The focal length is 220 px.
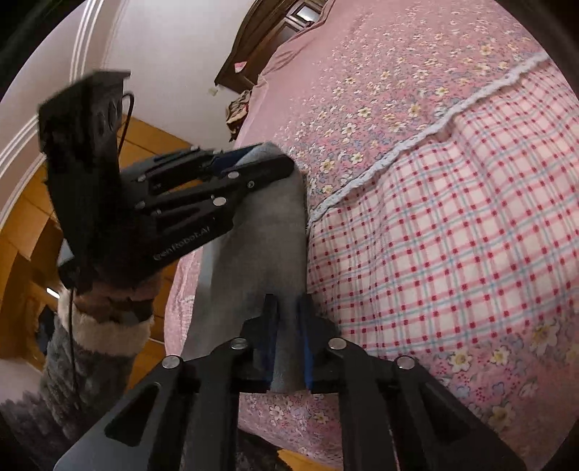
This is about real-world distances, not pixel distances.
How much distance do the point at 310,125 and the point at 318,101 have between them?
0.051m

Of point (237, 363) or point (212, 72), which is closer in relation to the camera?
point (237, 363)

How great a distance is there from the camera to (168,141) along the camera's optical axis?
2.064 meters

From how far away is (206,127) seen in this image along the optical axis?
2122mm

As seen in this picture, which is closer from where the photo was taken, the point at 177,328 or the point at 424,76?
the point at 424,76

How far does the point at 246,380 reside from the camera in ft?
0.209

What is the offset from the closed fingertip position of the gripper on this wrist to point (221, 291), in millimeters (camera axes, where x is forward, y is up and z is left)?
(5, 5, 44)

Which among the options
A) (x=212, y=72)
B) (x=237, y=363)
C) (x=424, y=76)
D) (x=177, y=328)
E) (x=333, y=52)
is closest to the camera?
(x=237, y=363)

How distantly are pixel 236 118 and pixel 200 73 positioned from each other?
745 mm

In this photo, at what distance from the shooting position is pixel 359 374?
0.061 m

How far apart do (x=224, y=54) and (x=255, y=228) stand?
2252 millimetres

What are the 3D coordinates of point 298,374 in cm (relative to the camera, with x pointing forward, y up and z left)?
(10.5, -7.1, -0.5)

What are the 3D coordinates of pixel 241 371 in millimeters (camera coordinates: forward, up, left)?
(67, -45, 17)

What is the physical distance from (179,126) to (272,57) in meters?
1.406

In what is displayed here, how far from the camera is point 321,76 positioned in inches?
11.57

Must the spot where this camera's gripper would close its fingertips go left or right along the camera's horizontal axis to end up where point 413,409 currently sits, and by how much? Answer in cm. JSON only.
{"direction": "right", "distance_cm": 3.6}

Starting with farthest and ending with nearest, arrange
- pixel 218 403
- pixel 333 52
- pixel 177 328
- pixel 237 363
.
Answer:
pixel 177 328 > pixel 333 52 > pixel 237 363 > pixel 218 403

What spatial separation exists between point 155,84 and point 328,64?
237.9cm

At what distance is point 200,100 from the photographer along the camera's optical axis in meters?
1.844

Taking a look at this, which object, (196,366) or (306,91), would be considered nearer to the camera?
(196,366)

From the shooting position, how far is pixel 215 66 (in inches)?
61.27

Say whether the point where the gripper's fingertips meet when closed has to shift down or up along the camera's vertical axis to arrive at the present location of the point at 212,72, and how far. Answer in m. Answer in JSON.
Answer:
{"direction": "up", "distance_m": 1.676}

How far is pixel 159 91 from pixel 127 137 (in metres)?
0.596

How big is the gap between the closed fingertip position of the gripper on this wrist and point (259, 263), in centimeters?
3.0

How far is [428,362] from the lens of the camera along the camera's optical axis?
0.065m

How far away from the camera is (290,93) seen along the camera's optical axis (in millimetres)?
447

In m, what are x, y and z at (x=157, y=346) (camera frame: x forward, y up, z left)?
(1.462, -0.861, 1.092)
